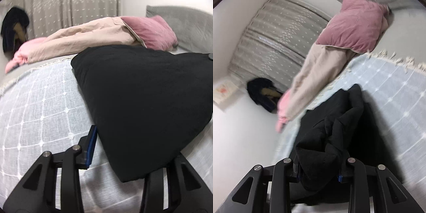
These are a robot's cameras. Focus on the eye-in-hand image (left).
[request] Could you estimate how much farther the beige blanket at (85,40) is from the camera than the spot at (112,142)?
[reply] 444 mm
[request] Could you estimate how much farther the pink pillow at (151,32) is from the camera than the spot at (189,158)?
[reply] 395 mm
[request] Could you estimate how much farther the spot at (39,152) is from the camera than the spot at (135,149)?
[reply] 71 mm
